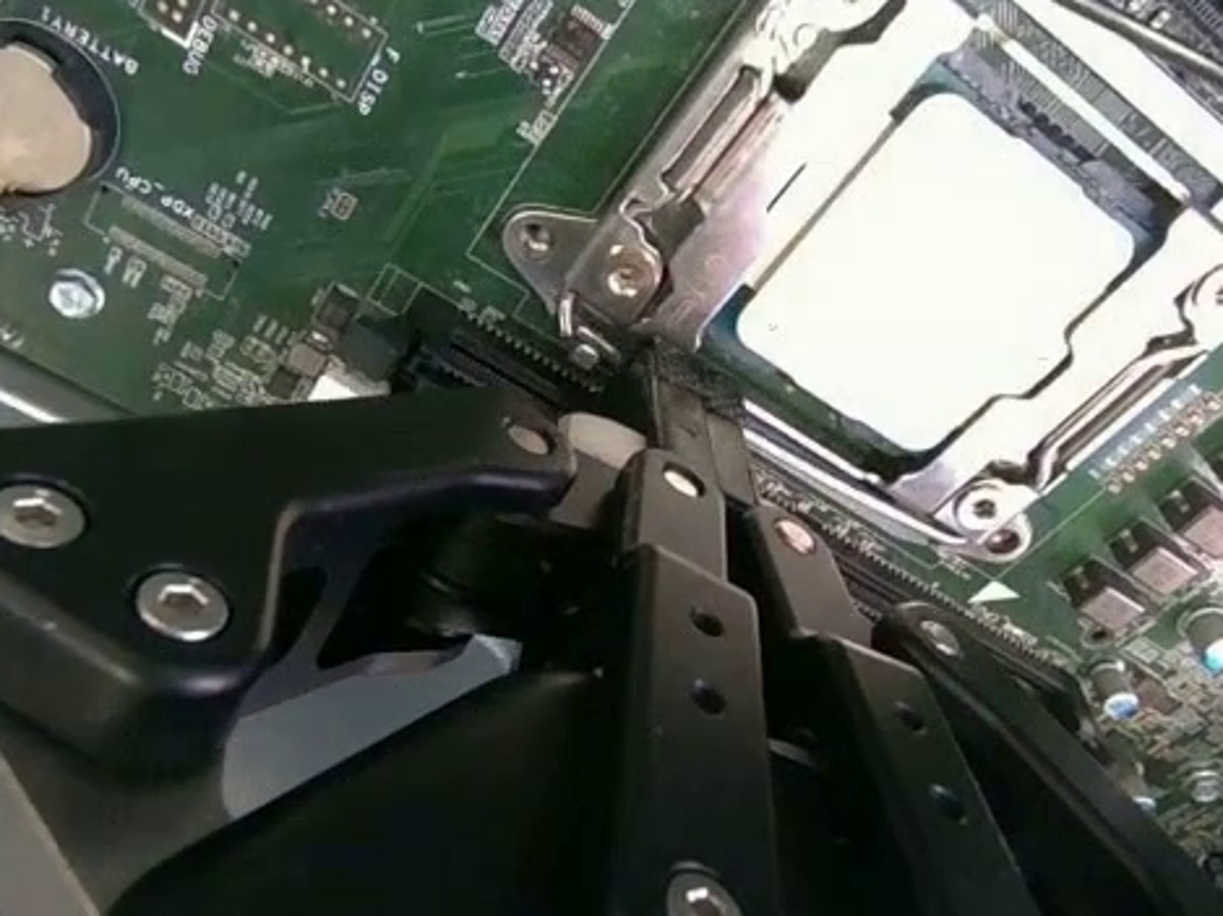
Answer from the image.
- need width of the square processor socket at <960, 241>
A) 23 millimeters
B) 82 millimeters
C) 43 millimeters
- C
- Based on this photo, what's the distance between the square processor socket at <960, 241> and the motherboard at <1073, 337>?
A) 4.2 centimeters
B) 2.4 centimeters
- B
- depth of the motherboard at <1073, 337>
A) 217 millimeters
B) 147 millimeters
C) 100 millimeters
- B
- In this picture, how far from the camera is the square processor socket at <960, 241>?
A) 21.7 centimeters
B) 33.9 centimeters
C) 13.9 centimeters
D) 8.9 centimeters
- C
